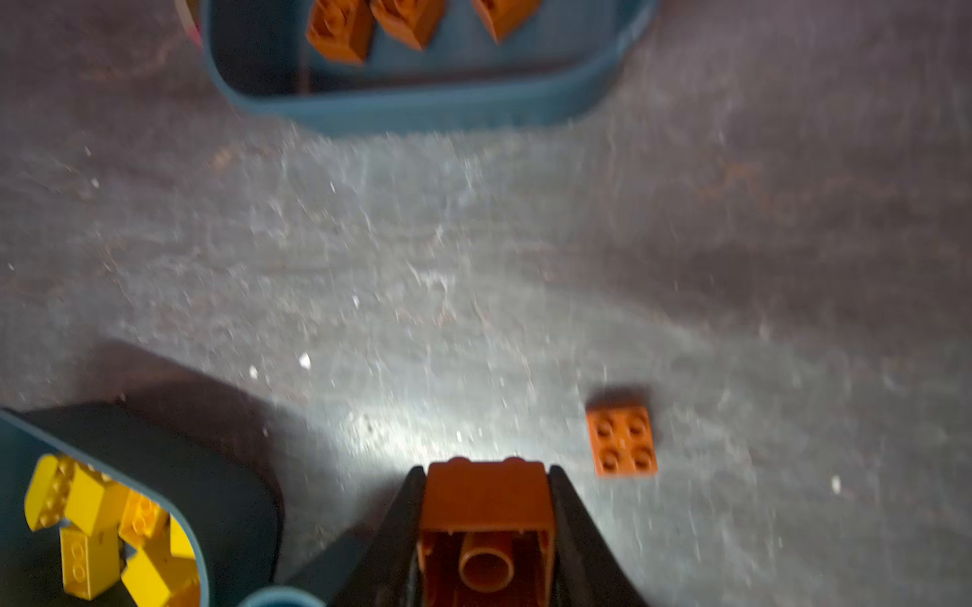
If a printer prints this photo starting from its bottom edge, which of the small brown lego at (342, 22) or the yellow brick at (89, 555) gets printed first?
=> the yellow brick
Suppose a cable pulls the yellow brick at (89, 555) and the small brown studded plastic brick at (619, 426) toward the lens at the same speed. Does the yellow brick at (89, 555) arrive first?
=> no
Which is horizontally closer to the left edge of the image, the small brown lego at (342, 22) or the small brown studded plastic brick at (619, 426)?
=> the small brown lego
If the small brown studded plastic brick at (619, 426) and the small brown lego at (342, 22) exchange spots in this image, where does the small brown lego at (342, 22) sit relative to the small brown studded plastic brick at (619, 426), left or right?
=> right
